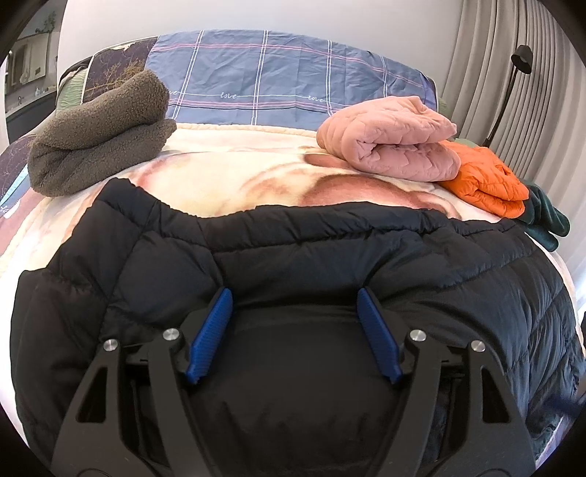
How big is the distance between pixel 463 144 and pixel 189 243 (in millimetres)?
1398

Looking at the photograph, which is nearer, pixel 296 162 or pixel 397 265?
pixel 397 265

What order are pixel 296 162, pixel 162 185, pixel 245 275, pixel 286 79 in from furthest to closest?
pixel 286 79, pixel 296 162, pixel 162 185, pixel 245 275

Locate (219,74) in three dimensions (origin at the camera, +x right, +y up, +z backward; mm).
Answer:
(-306, 662, -735)

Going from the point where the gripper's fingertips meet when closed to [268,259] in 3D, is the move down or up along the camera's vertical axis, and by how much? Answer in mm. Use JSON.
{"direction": "up", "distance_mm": 21}

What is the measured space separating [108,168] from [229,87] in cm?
72.7

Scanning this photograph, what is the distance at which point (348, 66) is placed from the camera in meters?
0.833

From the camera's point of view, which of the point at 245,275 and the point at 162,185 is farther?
the point at 162,185

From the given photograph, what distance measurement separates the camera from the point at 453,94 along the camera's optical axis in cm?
103.8

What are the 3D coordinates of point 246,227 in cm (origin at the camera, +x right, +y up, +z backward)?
(-2.6, 0.3, -12.6)

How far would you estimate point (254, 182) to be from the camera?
0.251 metres

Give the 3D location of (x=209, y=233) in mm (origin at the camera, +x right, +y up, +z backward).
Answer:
(-50, 0, -128)

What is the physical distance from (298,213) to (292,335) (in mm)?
67

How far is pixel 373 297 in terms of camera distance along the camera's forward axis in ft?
0.351

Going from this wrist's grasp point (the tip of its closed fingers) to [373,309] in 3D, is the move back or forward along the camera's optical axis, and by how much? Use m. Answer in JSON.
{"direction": "back", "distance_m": 0.032}

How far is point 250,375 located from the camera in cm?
7.9

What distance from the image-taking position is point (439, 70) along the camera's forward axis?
0.995 m

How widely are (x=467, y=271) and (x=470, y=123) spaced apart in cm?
149.5

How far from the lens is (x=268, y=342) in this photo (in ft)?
0.323

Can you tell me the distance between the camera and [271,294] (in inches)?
4.68

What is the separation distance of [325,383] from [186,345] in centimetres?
5.6

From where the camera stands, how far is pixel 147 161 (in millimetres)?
266

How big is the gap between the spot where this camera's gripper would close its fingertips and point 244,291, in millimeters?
29

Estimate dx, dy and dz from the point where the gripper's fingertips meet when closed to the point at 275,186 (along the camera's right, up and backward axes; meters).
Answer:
(-0.020, 0.088, -0.121)

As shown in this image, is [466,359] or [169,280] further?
[169,280]

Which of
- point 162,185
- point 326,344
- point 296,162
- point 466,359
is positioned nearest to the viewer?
point 466,359
